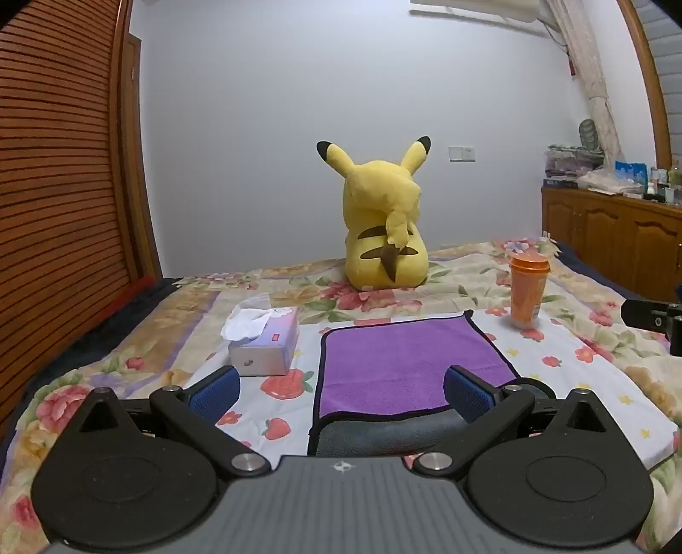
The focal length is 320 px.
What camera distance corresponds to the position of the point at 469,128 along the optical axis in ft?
5.422

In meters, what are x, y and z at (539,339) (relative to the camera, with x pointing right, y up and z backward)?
(0.359, -0.082, -0.503)

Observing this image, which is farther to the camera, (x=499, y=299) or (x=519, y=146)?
(x=519, y=146)

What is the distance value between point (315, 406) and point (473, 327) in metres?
0.343

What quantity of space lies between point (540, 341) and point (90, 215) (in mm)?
1110

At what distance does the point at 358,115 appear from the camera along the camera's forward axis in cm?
162.8

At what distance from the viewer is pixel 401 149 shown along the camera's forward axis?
1.703 m

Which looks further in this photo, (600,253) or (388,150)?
(388,150)

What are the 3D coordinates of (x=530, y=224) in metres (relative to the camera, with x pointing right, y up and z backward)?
(1.261, 0.484, -1.859)

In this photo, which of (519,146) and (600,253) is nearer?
(600,253)

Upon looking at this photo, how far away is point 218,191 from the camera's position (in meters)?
1.741

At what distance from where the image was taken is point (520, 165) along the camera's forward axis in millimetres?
1719

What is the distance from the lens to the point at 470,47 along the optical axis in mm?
1456

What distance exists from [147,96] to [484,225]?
238.8 cm

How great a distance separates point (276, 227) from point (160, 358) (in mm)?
1383

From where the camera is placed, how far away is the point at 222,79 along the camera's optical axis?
58.86 inches

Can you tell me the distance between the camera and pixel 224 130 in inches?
63.48

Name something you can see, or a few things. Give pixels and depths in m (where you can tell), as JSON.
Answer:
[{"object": "flowered bed", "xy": [643, 366]}, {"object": "purple towel", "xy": [405, 366], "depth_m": 0.479}]
